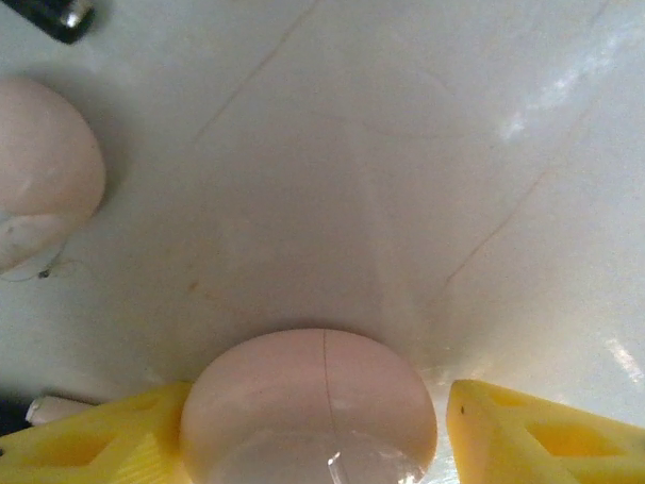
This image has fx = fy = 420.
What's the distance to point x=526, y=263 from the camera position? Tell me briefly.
Looks like 2.9 in.
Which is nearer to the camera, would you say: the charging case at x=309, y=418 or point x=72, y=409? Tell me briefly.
The charging case at x=309, y=418 sits closer.
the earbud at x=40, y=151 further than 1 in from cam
Yep
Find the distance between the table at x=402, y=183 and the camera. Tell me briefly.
Around 2.5 in.
